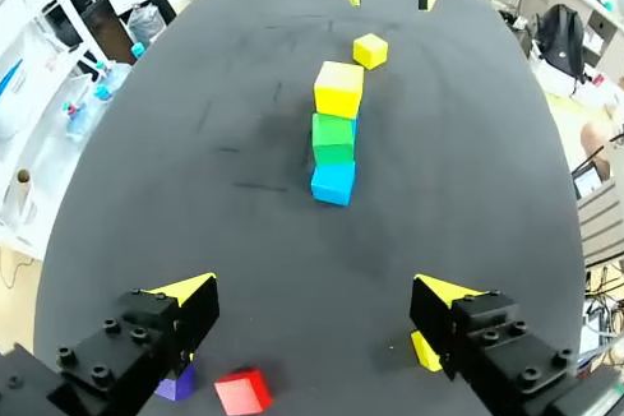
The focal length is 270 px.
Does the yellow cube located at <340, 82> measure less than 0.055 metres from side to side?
yes
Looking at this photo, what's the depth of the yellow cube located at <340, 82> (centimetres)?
17.9 centimetres
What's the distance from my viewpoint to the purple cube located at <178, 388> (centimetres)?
14.4 centimetres
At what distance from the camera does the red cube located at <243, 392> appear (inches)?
5.6 inches
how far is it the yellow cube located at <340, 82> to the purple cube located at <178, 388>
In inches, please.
10.5 inches
